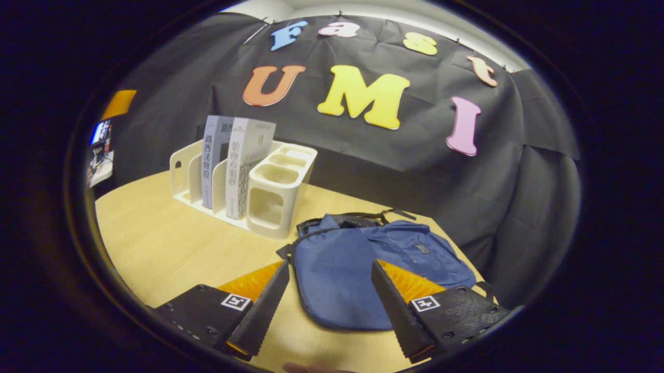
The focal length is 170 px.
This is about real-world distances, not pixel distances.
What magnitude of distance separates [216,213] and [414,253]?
18.04 inches

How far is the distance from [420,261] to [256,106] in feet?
3.14

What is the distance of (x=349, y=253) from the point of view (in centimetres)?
28.3

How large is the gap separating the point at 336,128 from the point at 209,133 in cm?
50.9

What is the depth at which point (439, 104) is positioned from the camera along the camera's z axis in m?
0.50

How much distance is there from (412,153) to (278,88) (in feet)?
2.34

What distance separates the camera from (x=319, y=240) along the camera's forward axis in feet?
1.01

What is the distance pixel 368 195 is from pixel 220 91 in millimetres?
1096

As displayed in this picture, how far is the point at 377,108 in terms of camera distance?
0.58m

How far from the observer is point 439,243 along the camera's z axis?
37.7 centimetres

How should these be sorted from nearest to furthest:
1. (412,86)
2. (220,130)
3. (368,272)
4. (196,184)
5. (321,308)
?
(321,308)
(368,272)
(220,130)
(196,184)
(412,86)

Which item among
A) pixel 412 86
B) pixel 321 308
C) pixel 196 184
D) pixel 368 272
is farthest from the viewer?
pixel 412 86

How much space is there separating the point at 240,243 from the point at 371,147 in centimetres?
59.3

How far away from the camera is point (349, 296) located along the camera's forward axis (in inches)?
7.72

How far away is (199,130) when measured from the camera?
0.61m

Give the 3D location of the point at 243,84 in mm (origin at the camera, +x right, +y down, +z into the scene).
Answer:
(-476, -740, 631)

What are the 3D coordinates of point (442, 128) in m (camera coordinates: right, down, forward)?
(0.469, -0.344, 0.521)

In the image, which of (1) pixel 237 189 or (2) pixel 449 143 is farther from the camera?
(2) pixel 449 143

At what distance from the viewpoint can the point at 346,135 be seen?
646 mm

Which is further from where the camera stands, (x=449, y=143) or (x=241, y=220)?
(x=449, y=143)

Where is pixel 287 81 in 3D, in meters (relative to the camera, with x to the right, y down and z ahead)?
(-0.201, -0.669, 0.614)

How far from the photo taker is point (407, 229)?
15.28 inches

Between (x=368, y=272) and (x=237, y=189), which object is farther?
(x=237, y=189)
